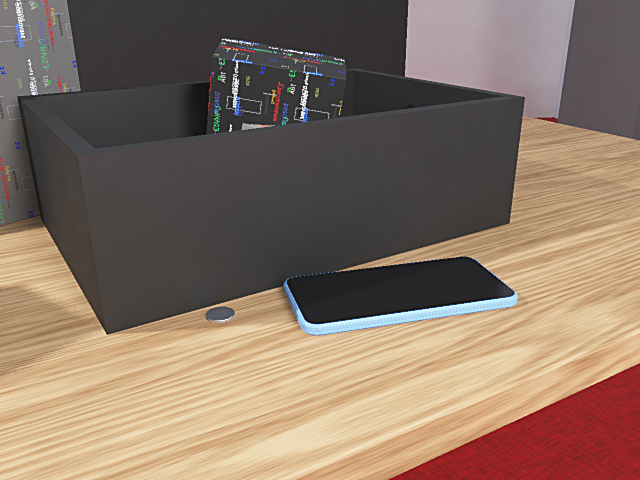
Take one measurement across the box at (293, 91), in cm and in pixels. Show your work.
Actual span ≈ 12.1 cm
Edges: (210, 85), (343, 95)
Span in the image = √((343 - 210)² + (95 - 85)²) = 133 px
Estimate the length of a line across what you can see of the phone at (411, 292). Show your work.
Actual span ≈ 15.8 cm
Edges: (292, 308), (502, 281)
Span in the image = √((502 - 292)² + (308 - 281)²) = 212 px
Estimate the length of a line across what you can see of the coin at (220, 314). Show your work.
Actual span ≈ 2.0 cm
Edges: (205, 314), (234, 314)
Span in the image = 234 - 205 = 29 px
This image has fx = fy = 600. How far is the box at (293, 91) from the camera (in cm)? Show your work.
Distance from the camera = focal length × actual span / span in the image = 600 × 12.1 / 133 = 54.6 cm
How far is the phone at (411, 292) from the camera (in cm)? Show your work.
Distance from the camera = focal length × actual span / span in the image = 600 × 15.8 / 212 = 44.7 cm
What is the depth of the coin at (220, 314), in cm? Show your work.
Distance from the camera = focal length × actual span / span in the image = 600 × 2.0 / 29 = 41.4 cm
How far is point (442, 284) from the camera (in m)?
0.443
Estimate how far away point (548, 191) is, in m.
0.673
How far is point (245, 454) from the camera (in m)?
0.293
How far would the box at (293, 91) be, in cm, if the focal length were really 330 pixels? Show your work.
Distance from the camera = focal length × actual span / span in the image = 330 × 12.1 / 133 = 30.0 cm
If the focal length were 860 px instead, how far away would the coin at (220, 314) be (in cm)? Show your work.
Distance from the camera = focal length × actual span / span in the image = 860 × 2.0 / 29 = 59.3 cm
